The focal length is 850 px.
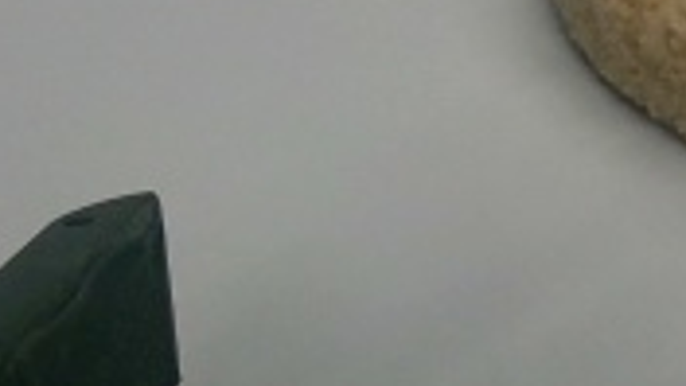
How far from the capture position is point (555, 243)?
16.6 centimetres

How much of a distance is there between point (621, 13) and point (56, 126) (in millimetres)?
121

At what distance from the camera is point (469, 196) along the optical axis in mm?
173

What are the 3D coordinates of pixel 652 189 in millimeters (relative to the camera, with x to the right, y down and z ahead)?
(65, -1, 175)

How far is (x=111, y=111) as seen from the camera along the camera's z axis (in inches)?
7.38

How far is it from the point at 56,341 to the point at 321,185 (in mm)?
100

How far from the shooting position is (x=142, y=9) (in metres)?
0.208

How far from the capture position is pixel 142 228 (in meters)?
0.099

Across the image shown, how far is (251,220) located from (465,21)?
77 millimetres

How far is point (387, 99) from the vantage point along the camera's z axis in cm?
19.0

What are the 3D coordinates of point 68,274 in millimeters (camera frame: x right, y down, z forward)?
(-28, 8, 87)

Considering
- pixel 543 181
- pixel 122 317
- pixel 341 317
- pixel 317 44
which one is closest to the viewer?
pixel 122 317

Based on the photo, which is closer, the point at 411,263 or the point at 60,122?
the point at 411,263

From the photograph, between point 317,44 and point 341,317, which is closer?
point 341,317

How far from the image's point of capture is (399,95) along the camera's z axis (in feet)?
0.628

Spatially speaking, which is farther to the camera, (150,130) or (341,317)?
(150,130)

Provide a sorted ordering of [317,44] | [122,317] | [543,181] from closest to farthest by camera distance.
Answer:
[122,317]
[543,181]
[317,44]

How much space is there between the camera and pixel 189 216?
170mm

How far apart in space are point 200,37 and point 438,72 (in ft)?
0.181

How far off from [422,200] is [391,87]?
33 millimetres

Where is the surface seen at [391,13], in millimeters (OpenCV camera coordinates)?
(12, -43, 209)

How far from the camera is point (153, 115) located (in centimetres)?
18.7

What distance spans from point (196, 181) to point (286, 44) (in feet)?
0.145
